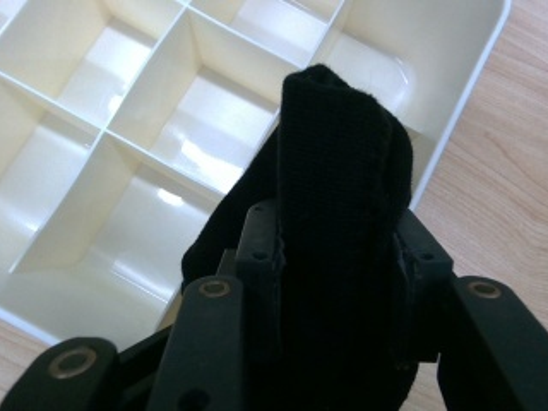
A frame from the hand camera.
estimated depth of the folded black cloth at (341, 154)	77 mm.
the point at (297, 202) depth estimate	80 mm.
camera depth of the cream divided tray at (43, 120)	198 mm.
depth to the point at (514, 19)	216 mm.
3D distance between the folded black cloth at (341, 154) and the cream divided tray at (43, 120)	183 mm.
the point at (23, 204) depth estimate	192 mm.
